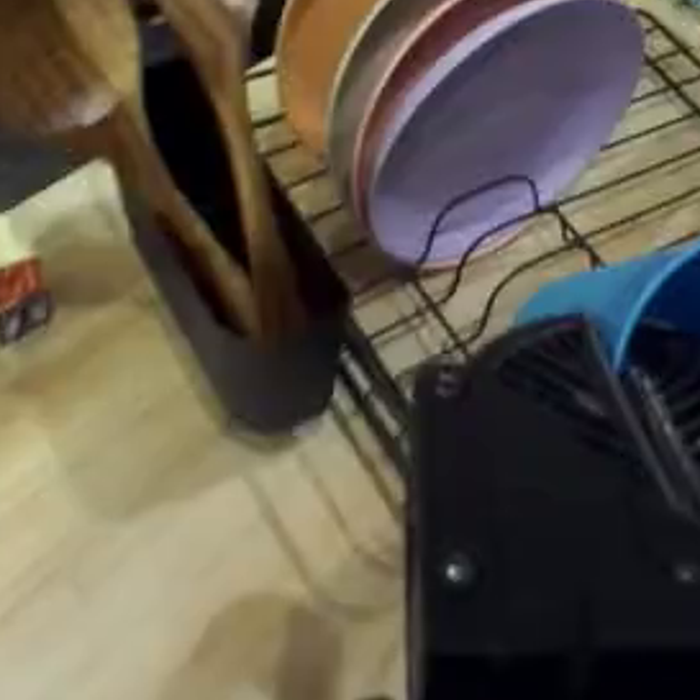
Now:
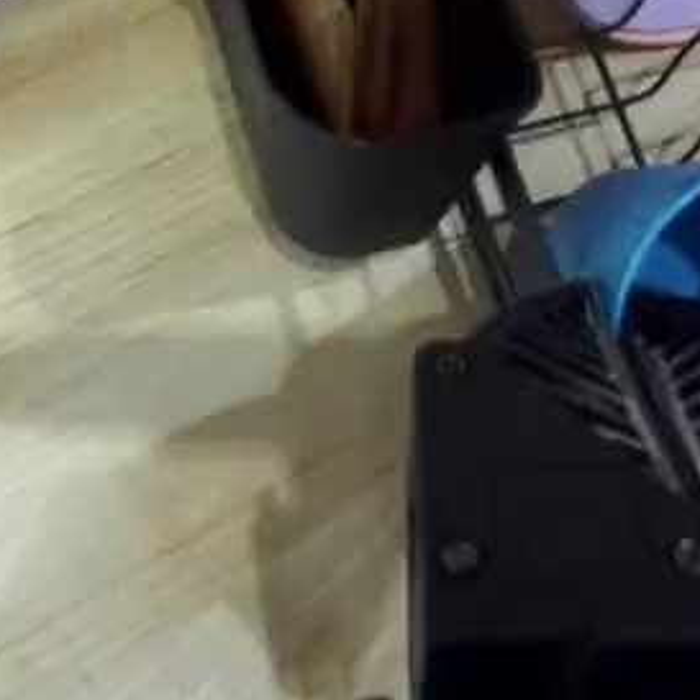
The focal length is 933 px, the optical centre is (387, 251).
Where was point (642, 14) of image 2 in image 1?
[434, 250]
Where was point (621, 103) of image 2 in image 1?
[435, 305]
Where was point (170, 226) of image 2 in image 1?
[166, 447]
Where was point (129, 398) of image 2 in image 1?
[161, 559]
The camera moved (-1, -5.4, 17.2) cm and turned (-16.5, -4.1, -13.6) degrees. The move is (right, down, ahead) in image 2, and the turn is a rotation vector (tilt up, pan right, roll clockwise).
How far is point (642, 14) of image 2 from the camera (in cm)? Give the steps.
Match in image 1: (434, 250)
Lens distortion: small
With the camera's turn undone = (434, 250) rotated by (16.5, 4.1, 13.6) degrees = (536, -5)
Shift in x = 536 - 642 = -106 px
Pixels from centre = 536 - 387 = 149 px
Depth = (focal length * move right - pixels from centre * move ahead) / shift = (933 * (-1) - 149 * 17.2) / (-106) = (-933 - 2562.8) / (-106) = -3495.8 / (-106) = 33.0 cm
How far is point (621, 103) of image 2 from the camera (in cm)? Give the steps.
Match in image 1: (435, 305)
Lens distortion: small
With the camera's turn undone = (435, 305) rotated by (16.5, 4.1, 13.6) degrees = (522, 53)
Shift in x = 522 - 621 = -99 px
Pixels from centre = 522 - 387 = 135 px
Depth = (focal length * move right - pixels from centre * move ahead) / shift = (933 * (-1) - 135 * 17.2) / (-99) = (-933 - 2322) / (-99) = -3255 / (-99) = 32.9 cm
